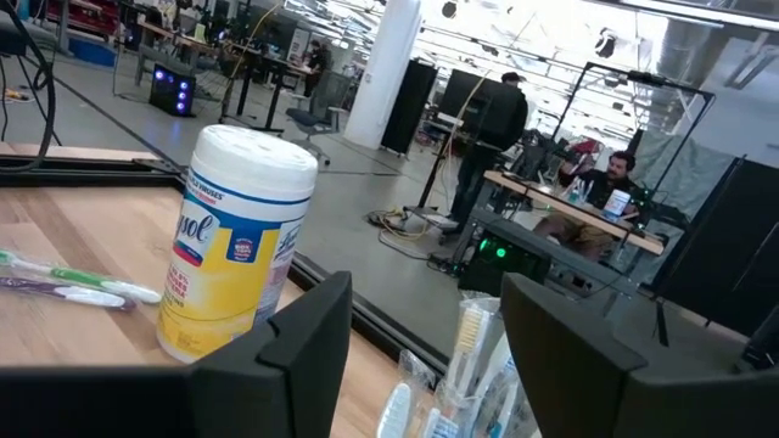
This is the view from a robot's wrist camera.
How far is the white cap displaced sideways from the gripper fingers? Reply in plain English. Best guess: 121 millimeters to the left.
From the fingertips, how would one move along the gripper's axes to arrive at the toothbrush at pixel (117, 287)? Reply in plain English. 298 millimeters to the left, 156 millimeters down and 267 millimeters forward in the hand's frame.
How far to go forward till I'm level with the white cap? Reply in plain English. 214 millimeters forward.
